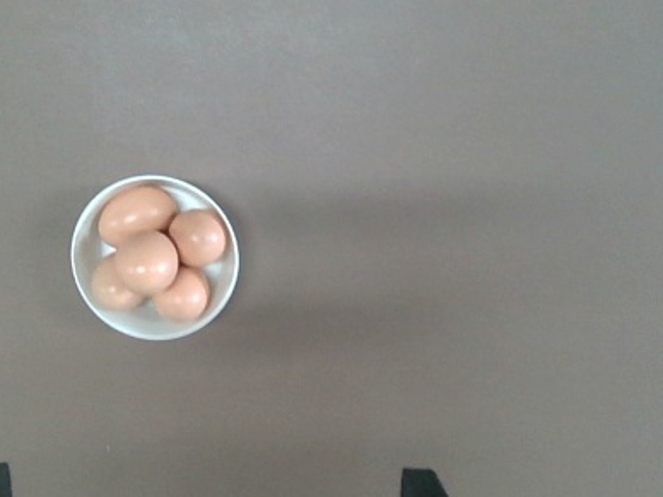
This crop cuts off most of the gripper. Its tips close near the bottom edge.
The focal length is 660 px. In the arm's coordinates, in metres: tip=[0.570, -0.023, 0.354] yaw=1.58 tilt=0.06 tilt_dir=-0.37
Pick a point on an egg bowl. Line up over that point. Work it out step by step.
Egg bowl: pixel (140, 321)
Spot straight below the gripper: (249, 241)
Offset right in the picture: about -0.080 m
Offset up in the picture: about -0.053 m
Picture right, in the arm's axes = (cos(yaw), sin(yaw)) = (cos(1.58), sin(1.58)) = (-0.009, 1.000)
Picture up, in the arm's axes = (-sin(yaw), cos(yaw)) = (-1.000, -0.009)
Move = offset right * picture right + offset up * picture up = -0.080 * (-0.009, 1.000) + (-0.053) * (-1.000, -0.009) = (0.054, -0.080) m
Goal = tip + move = (0.570, -0.023) + (0.054, -0.080) = (0.624, -0.103) m
Length of the move = sqrt(0.054^2 + (-0.080)^2) = 0.097 m
Lined up to begin with (within 0.02 m)? 0.097 >= 0.02, so no
